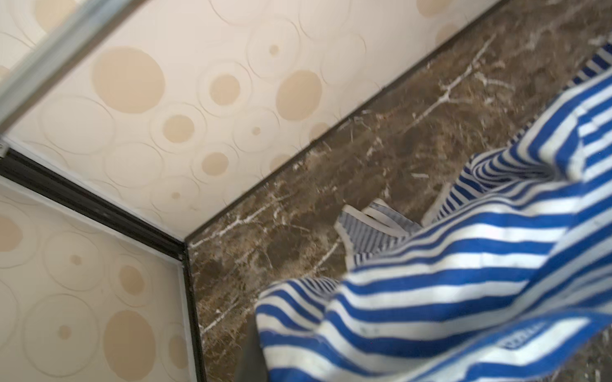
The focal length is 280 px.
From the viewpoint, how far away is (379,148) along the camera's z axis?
54.6cm

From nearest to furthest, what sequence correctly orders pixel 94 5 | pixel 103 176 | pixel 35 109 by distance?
pixel 94 5 → pixel 35 109 → pixel 103 176

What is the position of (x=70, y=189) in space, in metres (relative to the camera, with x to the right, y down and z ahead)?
(-0.411, -0.002, 0.436)

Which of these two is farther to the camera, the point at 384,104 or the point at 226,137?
the point at 384,104

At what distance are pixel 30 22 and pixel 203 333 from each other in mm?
518

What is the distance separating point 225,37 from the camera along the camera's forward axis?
0.42 metres

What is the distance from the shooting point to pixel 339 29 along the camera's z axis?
20.09 inches

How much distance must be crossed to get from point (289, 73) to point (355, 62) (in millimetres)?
148

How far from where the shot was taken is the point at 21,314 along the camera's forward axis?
317 millimetres

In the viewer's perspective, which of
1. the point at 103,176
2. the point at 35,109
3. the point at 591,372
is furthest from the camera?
the point at 103,176

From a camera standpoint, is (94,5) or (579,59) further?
(579,59)

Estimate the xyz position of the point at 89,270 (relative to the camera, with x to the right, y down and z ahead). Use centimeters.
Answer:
(-36.4, 12.5, 43.4)

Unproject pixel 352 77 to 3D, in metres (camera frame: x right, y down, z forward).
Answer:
(0.095, -0.229, 0.593)

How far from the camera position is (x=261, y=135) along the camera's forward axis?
0.58m

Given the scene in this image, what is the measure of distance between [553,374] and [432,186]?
235 mm

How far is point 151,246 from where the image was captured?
0.60m

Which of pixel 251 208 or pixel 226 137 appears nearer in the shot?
pixel 226 137

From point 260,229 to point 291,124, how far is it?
222 millimetres

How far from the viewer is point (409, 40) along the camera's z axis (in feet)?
1.96

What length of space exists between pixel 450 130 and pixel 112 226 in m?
0.65

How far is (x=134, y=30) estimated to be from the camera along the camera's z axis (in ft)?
1.17

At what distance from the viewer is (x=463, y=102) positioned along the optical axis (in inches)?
20.56

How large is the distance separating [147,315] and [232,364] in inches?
7.15
